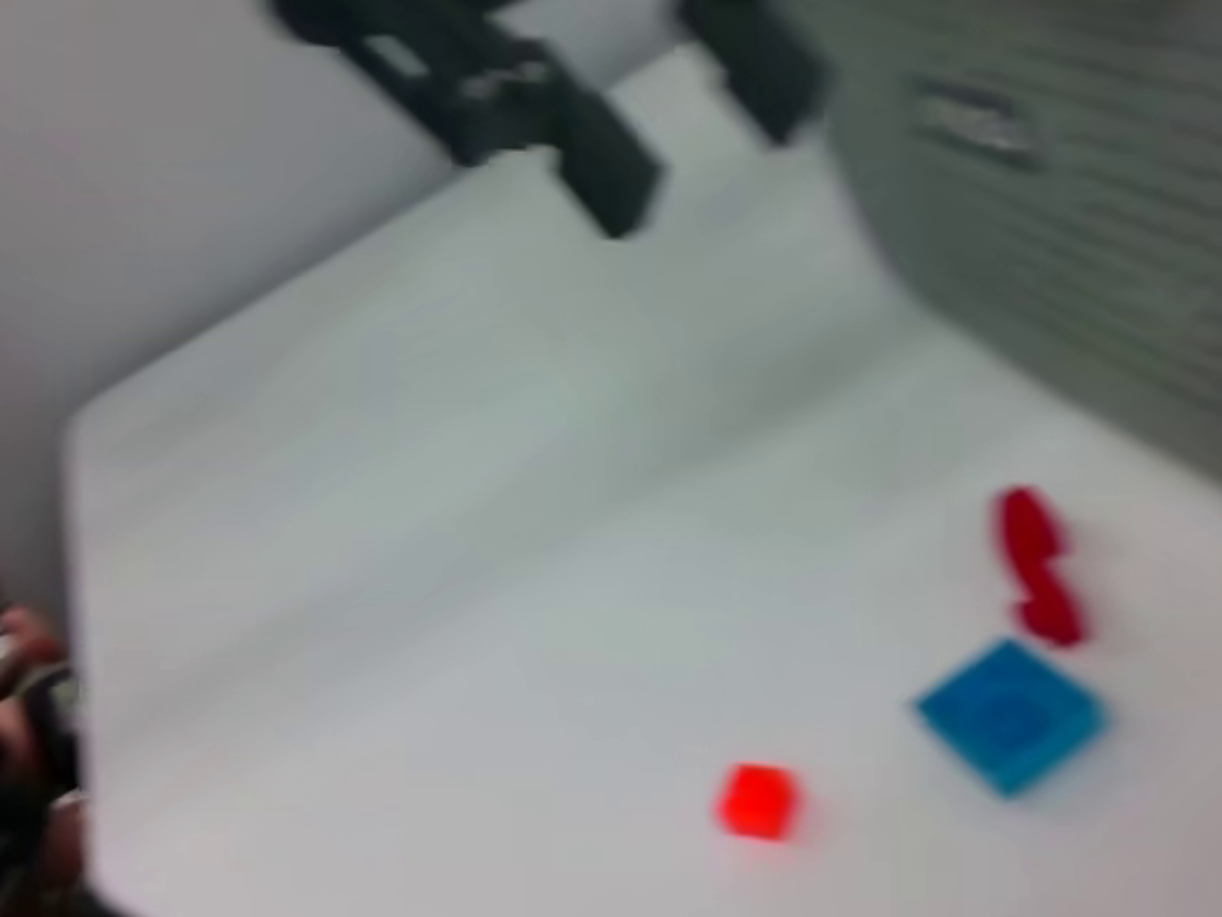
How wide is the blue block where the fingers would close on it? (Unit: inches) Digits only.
1.3
